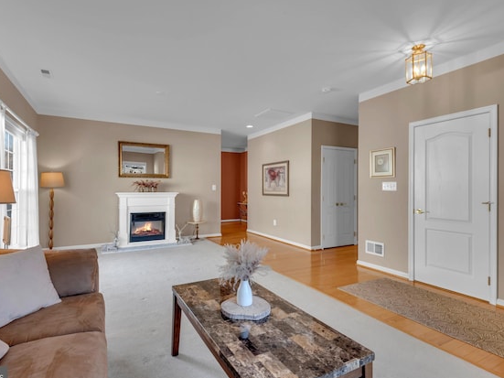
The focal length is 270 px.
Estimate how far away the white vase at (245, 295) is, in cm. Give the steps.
Opposite edges: (244, 279), (244, 307)
Actual size ≈ 15.2 cm
Apparent size = 307 − 279 = 28 px
Distance = focal length × actual size ÷ apparent size = 270 × 15.2 ÷ 28 = 146.6 cm
